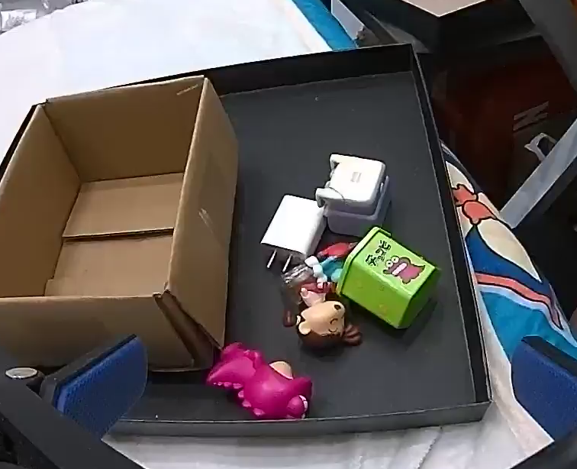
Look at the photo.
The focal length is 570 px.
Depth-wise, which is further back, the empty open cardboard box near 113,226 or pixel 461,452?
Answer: The empty open cardboard box near 113,226.
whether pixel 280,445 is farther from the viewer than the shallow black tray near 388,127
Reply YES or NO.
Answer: NO.
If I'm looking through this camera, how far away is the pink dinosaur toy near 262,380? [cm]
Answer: Roughly 32.8 centimeters.
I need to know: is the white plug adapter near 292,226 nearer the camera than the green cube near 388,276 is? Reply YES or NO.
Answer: NO.
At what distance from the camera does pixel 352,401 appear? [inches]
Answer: Roughly 13.4 inches.
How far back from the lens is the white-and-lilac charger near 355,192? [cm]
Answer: Roughly 38.9 centimeters.
